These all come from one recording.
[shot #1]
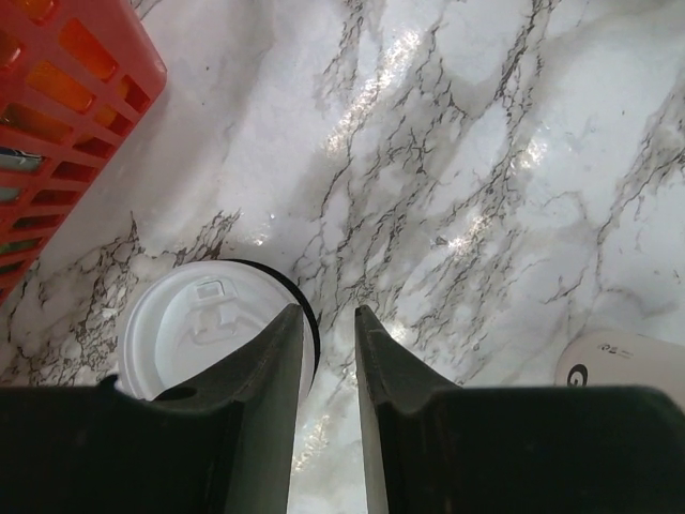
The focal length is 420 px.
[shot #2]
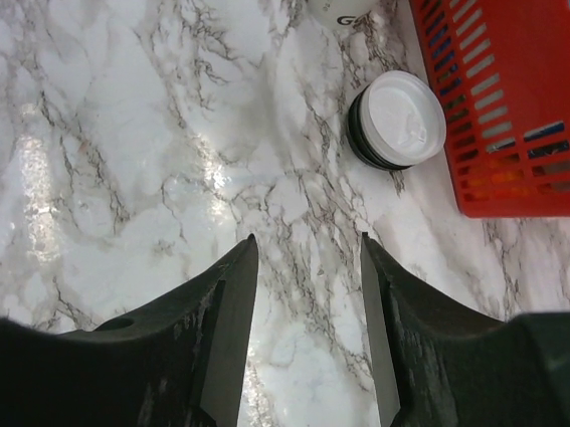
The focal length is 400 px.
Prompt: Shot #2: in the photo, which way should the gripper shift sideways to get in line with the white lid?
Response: right

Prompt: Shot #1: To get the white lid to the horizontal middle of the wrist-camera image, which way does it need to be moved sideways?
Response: right

